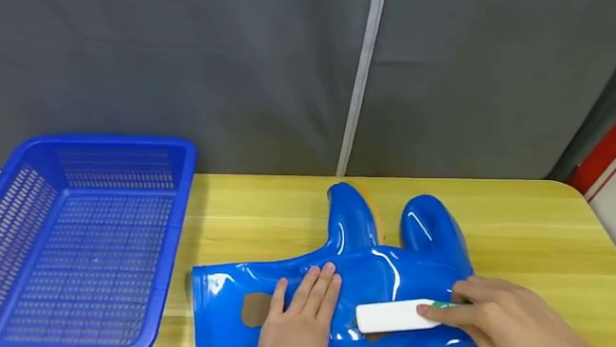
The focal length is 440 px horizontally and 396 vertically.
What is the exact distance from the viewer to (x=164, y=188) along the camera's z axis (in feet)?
2.258

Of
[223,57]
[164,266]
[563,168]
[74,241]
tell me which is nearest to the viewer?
[164,266]

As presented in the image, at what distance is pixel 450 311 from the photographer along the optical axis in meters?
0.459

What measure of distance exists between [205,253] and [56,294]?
20.2cm

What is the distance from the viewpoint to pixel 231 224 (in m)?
0.665

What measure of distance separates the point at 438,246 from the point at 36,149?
590mm

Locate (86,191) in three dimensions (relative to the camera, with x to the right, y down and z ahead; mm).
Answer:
(-356, 32, 689)

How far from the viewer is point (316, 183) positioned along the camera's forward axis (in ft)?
2.415

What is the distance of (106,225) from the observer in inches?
25.52

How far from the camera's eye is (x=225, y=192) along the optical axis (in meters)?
0.707

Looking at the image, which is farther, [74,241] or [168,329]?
[74,241]

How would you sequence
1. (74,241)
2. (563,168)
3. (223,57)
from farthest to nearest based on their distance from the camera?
(563,168) → (74,241) → (223,57)

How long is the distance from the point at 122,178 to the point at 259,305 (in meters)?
0.315

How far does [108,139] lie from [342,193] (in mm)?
358

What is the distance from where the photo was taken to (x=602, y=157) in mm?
731

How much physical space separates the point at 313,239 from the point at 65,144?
0.401m

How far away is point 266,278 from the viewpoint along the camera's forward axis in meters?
0.584

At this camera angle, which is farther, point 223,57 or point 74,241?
point 74,241

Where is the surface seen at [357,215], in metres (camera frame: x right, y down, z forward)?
(0.065, 0.062, 0.602)

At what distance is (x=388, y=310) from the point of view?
507mm

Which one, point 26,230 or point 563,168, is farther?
point 563,168

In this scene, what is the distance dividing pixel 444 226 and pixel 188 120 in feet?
1.317

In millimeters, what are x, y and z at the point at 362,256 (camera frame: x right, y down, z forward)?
(70, 118, 582)
